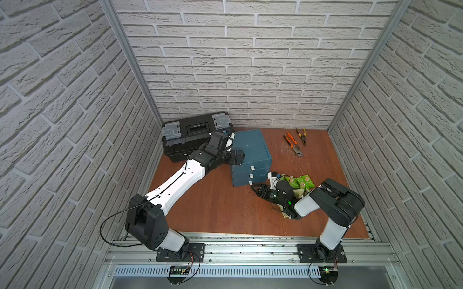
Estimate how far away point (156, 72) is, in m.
0.951
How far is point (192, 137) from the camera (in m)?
0.955
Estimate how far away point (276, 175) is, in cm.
87.3
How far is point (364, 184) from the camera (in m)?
0.933
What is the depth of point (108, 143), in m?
0.741
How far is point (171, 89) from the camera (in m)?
1.034
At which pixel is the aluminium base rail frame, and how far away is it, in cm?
(235, 260), 74.4 cm
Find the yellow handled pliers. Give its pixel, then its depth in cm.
(303, 139), 117.0 cm
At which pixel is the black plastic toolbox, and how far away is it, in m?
(180, 139), 0.942 m
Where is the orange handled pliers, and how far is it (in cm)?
(293, 143), 114.9 cm
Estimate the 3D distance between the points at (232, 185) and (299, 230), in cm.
38.6
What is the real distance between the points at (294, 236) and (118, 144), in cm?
92.0
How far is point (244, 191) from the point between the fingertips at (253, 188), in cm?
5.6
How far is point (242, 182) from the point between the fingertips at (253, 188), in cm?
6.7
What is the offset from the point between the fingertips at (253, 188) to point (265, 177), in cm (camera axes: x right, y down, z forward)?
5.6, -6.3, -2.4
